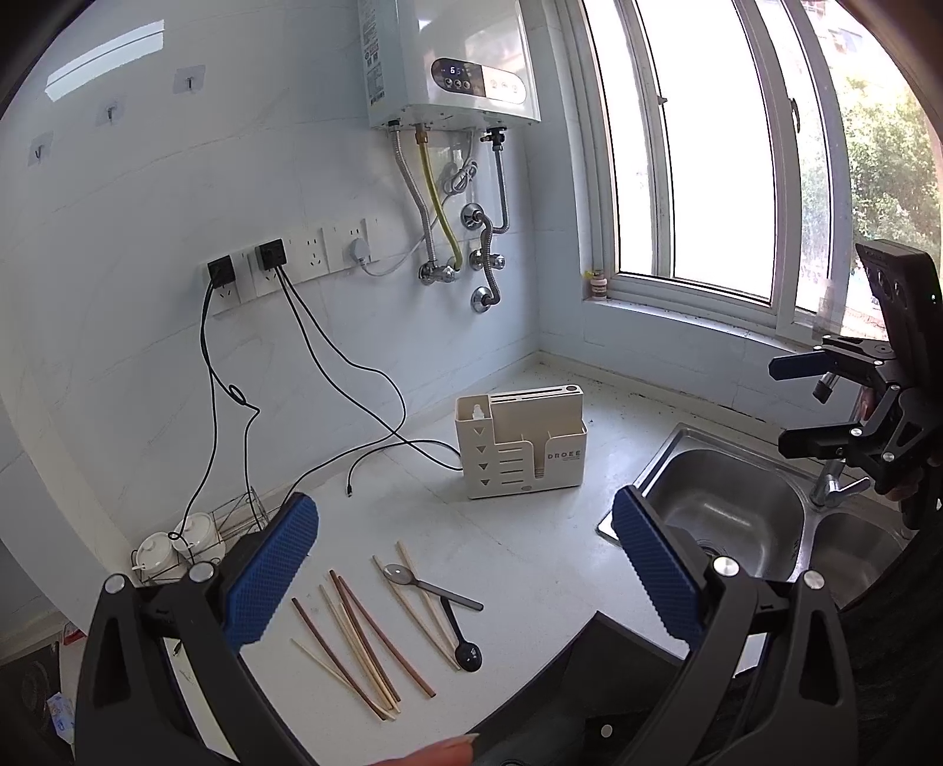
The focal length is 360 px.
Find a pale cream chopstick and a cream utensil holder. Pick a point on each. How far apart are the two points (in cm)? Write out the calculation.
Pale cream chopstick: at (430, 602), depth ≈ 45.3 cm
Cream utensil holder: at (518, 440), depth ≈ 61.7 cm
Difference across the image ≈ 25.8 cm
Depth difference = 61.7 − 45.3 = 16.4 cm
Total distance = √(difference across the image² + depth difference²) = √(25.8² + 16.4²) = 30.6 cm
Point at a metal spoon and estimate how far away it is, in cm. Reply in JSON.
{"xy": [394, 573], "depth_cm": 49.7}
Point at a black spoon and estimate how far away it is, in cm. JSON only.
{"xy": [466, 653], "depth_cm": 37.4}
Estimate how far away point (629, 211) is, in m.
0.785
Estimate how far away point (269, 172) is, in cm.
46.4
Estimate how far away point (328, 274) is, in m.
0.610
